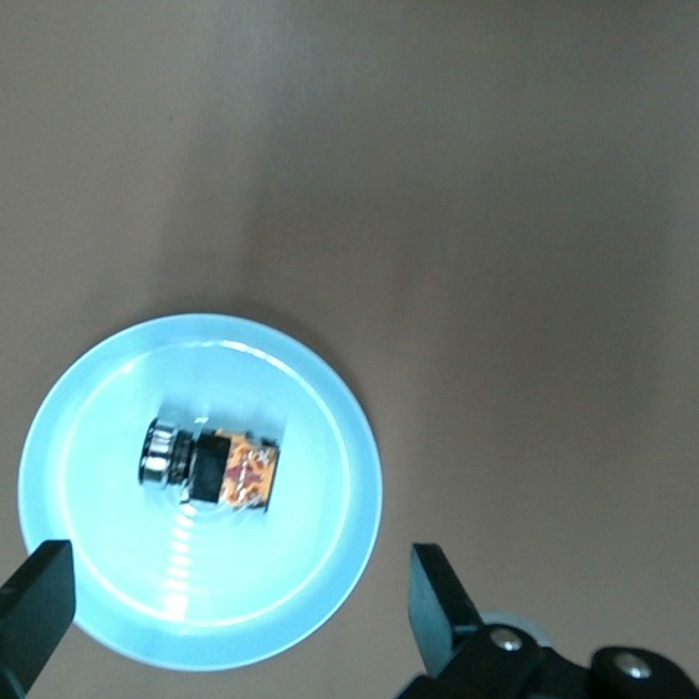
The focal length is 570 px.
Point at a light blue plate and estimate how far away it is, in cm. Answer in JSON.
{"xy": [186, 587], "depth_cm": 30.8}
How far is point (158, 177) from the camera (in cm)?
30.1
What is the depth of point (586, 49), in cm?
30.4
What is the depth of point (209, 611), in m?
0.308
